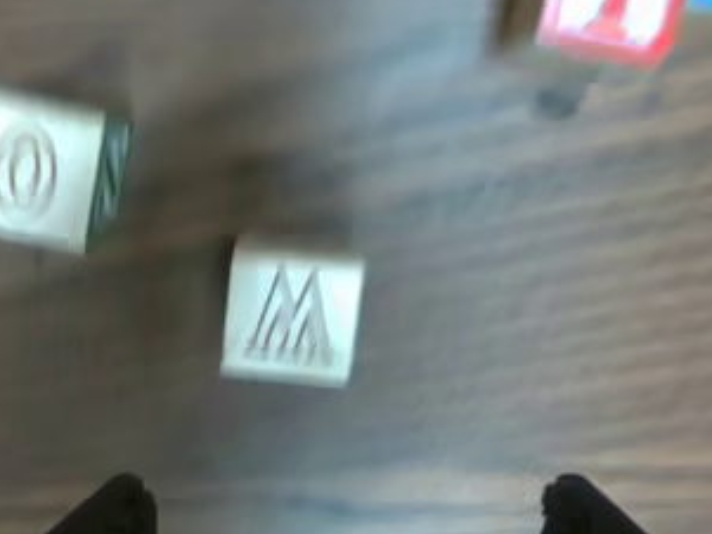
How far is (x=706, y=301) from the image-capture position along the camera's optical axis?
0.709ft

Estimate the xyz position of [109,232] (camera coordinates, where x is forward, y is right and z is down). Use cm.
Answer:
(20.1, -6.5, -0.9)

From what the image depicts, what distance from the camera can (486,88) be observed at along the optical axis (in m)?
0.20

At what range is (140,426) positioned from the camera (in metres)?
0.21

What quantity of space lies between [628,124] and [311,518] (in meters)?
0.14

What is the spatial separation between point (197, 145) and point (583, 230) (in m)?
0.11

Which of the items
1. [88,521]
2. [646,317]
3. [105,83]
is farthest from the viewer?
[646,317]

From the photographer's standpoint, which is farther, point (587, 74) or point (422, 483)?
point (422, 483)

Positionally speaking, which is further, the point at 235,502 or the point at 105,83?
the point at 235,502

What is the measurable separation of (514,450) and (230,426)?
3.17 inches

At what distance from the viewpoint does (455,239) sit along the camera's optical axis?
0.21 m

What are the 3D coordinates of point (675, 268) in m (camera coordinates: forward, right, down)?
(0.214, 0.088, 0.000)

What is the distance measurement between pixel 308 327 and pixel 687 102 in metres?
0.12

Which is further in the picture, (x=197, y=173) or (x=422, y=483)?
(x=422, y=483)

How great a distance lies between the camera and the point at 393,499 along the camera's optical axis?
0.22m

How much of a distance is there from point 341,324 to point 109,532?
10.3 cm

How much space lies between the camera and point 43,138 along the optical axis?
166 mm

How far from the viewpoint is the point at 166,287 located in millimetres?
205

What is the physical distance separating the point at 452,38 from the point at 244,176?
6.4 cm

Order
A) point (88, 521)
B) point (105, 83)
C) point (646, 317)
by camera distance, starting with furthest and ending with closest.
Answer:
point (646, 317) → point (105, 83) → point (88, 521)

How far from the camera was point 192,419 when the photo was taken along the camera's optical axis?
0.700 ft

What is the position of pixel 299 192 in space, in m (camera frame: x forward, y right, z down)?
(0.202, -0.015, -0.020)

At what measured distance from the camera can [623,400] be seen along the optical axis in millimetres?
221
